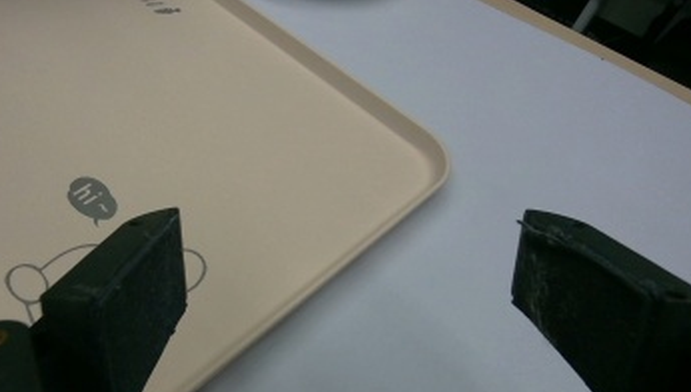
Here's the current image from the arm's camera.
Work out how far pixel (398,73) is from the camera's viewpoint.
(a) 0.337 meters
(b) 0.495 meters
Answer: a
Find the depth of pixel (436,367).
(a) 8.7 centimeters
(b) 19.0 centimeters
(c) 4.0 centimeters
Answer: b
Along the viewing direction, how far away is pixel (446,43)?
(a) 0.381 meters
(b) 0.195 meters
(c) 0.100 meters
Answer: a
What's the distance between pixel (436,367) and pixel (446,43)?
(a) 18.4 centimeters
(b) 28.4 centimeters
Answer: b
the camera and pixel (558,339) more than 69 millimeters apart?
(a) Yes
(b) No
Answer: a
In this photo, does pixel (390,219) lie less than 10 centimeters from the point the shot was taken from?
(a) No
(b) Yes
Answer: a
